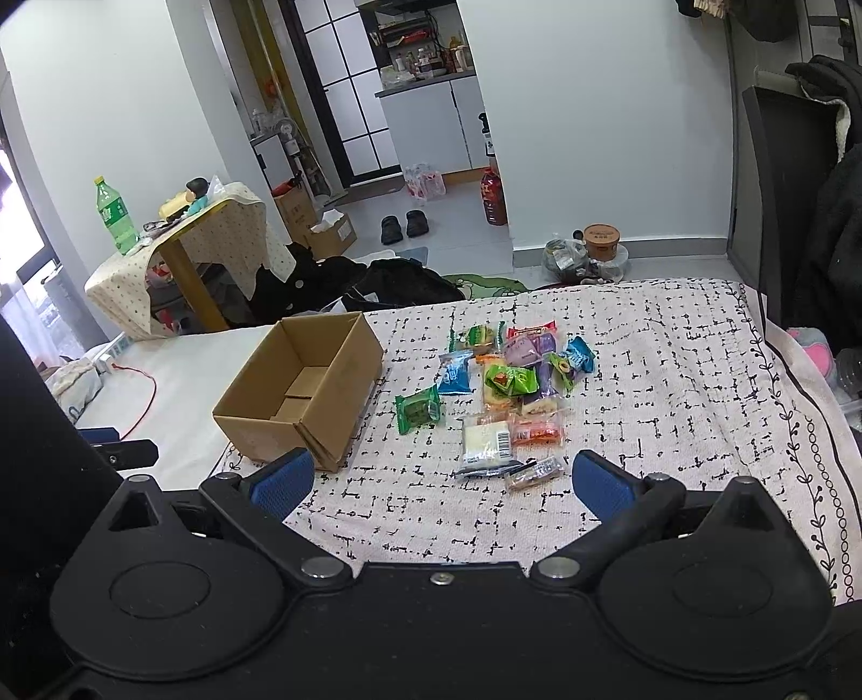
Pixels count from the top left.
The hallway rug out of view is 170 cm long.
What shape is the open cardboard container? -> A rectangular box
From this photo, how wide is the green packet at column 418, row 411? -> Just about 5.7 centimeters.
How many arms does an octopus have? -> Eight arms
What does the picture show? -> A robot's gripper arms face a cloth-covered surface with a pile of colourful packets and an open cardboard box, with a room behind.
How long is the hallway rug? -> The hallway rug is 170 cm long.
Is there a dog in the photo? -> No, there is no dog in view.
